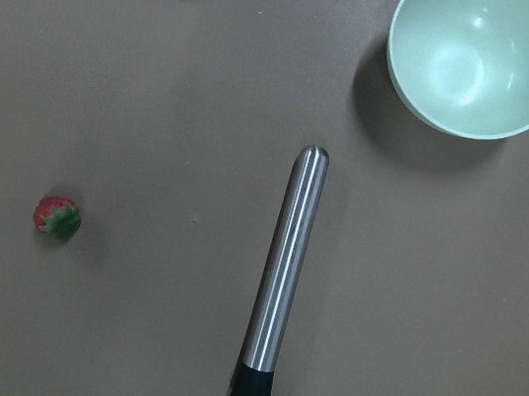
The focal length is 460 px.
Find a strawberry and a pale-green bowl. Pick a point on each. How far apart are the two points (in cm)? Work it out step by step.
Strawberry: pixel (57, 218), depth ≈ 33.7 cm
Pale-green bowl: pixel (480, 49), depth ≈ 37.1 cm
Offset across the image ≈ 35.3 cm
Depth offset = 37.1 − 33.7 = 3.4 cm
Distance = √(offset across the image² + depth offset²) = √(35.3² + 3.4²) = 35.5 cm
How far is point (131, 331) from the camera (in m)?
0.36
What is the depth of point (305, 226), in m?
0.35
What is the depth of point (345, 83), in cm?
37.9
